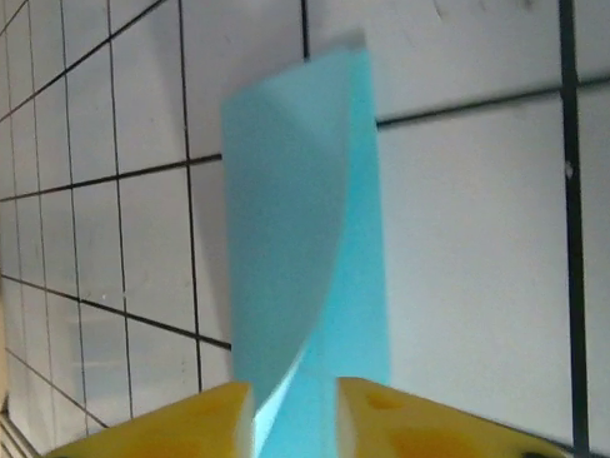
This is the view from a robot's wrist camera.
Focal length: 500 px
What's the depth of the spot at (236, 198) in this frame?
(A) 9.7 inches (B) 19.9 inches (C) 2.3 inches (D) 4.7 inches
A

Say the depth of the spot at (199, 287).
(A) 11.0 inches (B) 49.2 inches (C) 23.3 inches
A

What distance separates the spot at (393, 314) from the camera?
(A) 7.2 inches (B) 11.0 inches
A

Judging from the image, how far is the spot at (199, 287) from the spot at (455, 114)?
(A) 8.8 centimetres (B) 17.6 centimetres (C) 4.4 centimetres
B

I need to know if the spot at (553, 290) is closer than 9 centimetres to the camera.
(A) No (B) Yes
A

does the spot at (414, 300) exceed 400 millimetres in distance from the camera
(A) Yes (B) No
B

